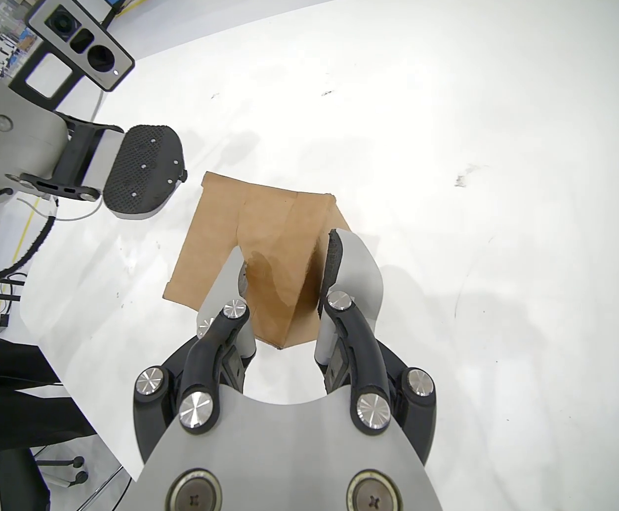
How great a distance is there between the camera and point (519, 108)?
0.540ft

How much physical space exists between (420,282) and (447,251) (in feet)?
0.09

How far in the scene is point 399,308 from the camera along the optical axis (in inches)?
6.59

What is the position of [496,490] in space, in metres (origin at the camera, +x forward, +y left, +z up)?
(0.124, -0.106, -0.133)

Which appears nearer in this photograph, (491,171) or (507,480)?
(507,480)

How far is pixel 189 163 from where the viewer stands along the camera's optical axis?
299mm

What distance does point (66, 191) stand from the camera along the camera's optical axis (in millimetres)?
122

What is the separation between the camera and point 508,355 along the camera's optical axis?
0.452ft

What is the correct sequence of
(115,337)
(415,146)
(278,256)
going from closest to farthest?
(278,256), (415,146), (115,337)

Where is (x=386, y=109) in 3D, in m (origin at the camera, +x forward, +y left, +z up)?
(0.208, -0.068, 0.129)

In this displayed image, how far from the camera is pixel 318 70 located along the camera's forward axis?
0.25 m

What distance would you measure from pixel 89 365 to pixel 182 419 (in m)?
0.37

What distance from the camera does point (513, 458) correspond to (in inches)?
4.91

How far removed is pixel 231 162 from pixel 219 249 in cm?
17.5

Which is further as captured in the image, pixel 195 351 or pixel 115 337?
pixel 115 337

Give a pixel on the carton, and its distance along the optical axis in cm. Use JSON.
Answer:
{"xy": [273, 227], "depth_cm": 12.0}

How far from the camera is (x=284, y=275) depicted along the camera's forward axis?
0.11 meters

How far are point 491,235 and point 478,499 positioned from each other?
156 mm
